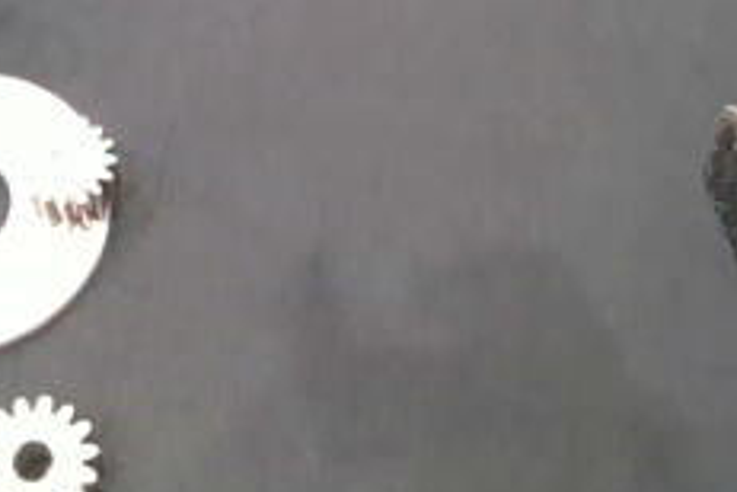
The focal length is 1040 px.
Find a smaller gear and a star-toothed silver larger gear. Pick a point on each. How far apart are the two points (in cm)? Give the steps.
Smaller gear: at (36, 455), depth ≈ 42.6 cm
Star-toothed silver larger gear: at (71, 174), depth ≈ 45.1 cm
Gap across the image ≈ 11.6 cm
Depth gap = 45.1 − 42.6 = 2.5 cm
Straight-line distance = √(gap across the image² + depth gap²) = √(11.6² + 2.5²) = 11.9 cm
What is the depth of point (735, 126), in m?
0.119
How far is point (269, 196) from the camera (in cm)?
48.0
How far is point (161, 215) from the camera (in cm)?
47.6
